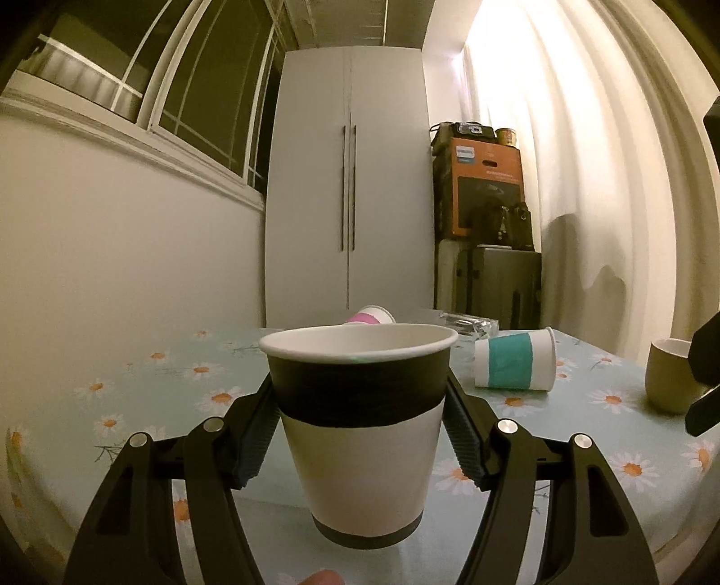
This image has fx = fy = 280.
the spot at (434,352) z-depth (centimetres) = 8
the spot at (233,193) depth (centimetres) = 117
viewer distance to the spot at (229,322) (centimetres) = 122
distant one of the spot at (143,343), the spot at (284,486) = spot at (143,343)
